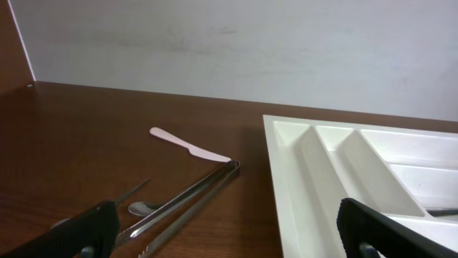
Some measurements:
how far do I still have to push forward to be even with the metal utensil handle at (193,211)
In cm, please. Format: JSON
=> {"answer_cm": 14.9}
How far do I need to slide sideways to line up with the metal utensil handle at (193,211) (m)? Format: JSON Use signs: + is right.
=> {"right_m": -0.046}
